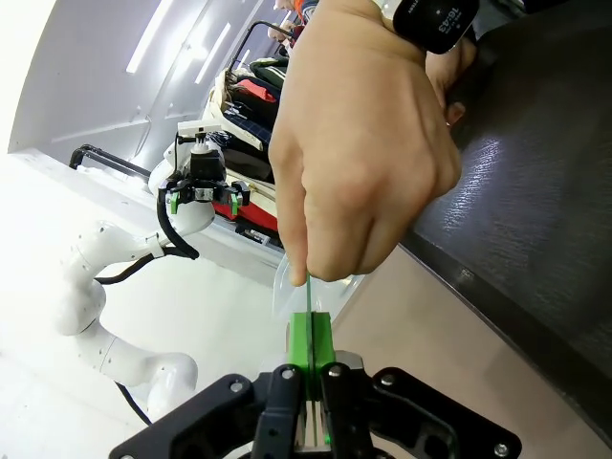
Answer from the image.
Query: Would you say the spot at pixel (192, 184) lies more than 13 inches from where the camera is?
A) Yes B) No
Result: A) Yes
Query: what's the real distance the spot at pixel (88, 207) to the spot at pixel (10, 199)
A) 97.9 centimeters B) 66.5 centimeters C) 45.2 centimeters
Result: B) 66.5 centimeters
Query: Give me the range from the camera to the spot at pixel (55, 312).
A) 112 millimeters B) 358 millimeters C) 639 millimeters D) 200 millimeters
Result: C) 639 millimeters
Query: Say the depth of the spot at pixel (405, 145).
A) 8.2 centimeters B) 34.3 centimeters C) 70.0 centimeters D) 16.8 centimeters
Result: D) 16.8 centimeters
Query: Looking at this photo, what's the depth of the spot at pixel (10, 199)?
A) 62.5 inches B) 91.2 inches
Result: A) 62.5 inches
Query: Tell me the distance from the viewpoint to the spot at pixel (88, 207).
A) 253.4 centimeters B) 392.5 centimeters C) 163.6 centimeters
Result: C) 163.6 centimeters
